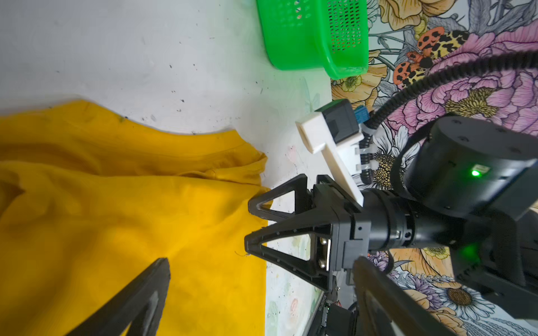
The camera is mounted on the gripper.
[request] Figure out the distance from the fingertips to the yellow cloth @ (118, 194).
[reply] 10.2 cm.
